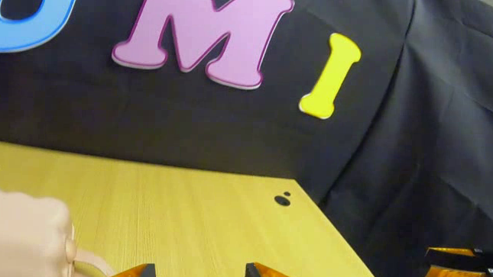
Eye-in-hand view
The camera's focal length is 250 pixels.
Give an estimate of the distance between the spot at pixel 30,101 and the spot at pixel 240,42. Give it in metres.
~0.510 m

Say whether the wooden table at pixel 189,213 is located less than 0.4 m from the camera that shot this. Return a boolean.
False

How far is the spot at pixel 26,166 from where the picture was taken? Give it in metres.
~0.431 m

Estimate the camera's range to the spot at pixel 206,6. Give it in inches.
~17.3 in

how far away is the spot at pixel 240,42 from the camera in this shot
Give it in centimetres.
~50.1 cm

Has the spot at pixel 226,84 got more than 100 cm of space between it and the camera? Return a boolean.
False

